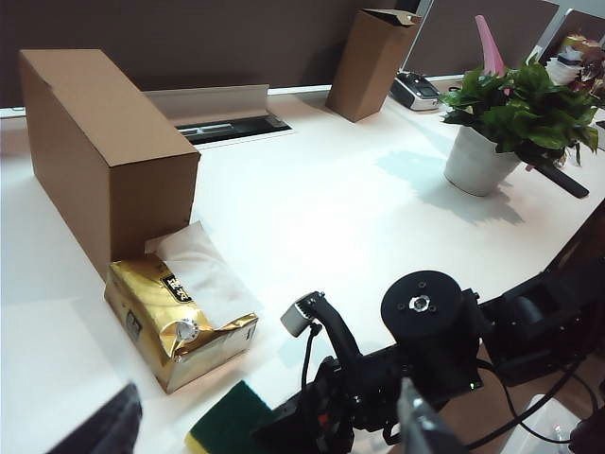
If I push the tissue pack at (166, 325) from its left side, will it move toward the centre or away from the centre of the photo?

toward the centre

If the gripper's shell got scuffed by the tissue pack at (166, 325), which side, right or left in the camera's view, would the scuff least likely be on?

right

